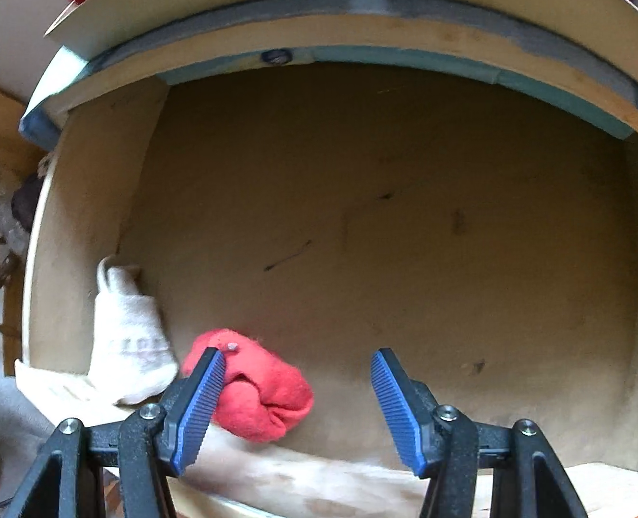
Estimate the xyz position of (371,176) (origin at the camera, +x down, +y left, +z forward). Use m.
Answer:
(-0.043, -0.027, 0.147)

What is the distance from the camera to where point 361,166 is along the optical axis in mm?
148

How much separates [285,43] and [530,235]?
0.145 meters

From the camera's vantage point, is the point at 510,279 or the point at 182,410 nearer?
the point at 182,410

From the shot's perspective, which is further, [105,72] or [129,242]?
[129,242]

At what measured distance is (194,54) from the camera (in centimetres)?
8.4

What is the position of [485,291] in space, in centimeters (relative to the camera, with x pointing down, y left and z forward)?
(1.5, -8.3, 12.9)

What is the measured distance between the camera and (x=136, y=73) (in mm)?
89

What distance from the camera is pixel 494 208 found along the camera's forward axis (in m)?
0.133

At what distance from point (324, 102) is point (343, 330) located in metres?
0.128

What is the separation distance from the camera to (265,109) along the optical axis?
0.162 m

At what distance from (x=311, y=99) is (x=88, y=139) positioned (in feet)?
0.431

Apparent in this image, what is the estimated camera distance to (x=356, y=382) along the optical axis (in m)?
0.135

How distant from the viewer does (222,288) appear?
153 mm

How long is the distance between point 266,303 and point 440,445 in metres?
0.108

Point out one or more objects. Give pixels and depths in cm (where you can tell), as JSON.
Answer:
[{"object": "rolled off-white underwear", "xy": [130, 345]}, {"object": "wooden drawer", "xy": [389, 235], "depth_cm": 14.2}, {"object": "rolled red underwear", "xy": [262, 395]}]

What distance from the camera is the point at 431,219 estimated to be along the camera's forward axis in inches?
5.46

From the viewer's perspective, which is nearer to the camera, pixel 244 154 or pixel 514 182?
pixel 514 182
